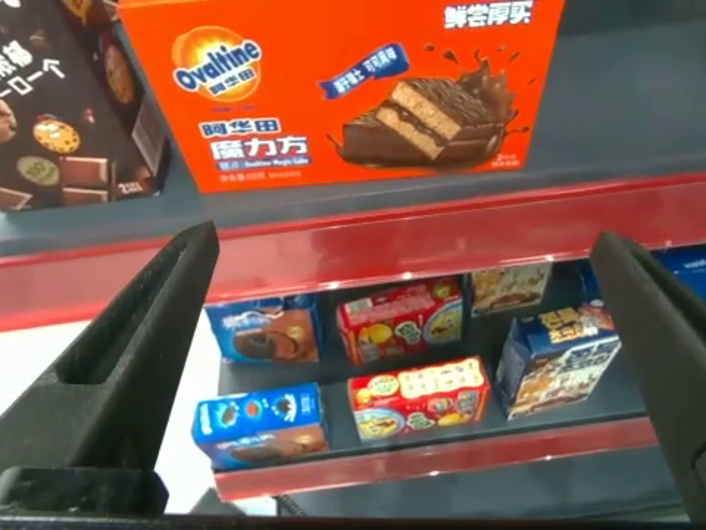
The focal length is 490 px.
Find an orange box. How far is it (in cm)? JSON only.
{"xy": [318, 90], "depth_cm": 22.3}
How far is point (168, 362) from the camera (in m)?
0.099
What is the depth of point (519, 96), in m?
0.228
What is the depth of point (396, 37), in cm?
20.5
